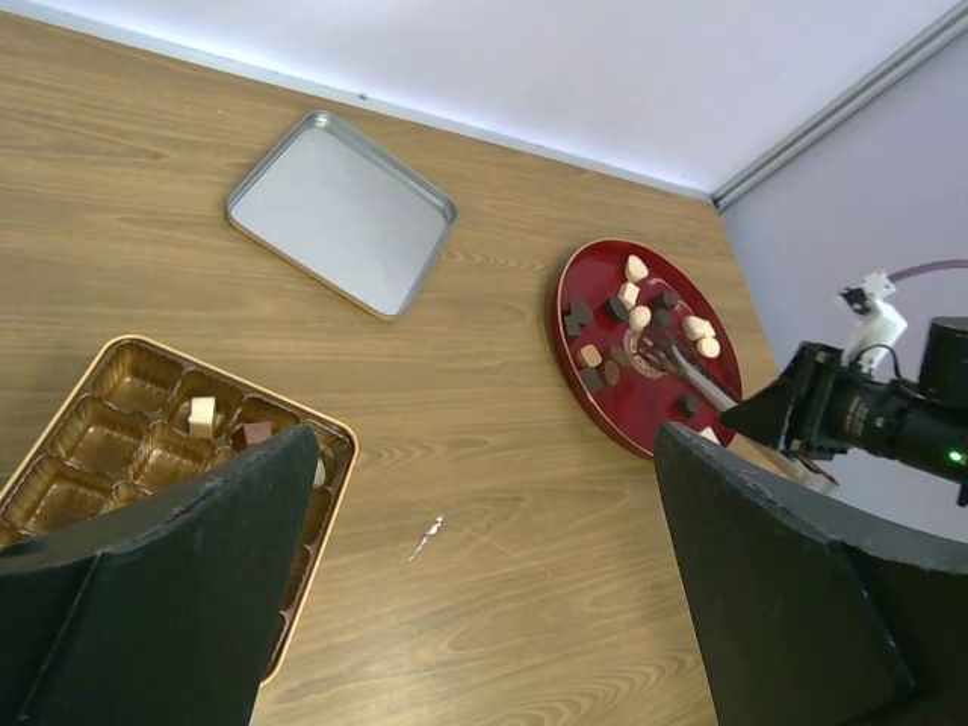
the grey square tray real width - 18.7 cm
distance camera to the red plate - 67.1 cm
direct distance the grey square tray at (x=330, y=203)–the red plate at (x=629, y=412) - 39.2 cm
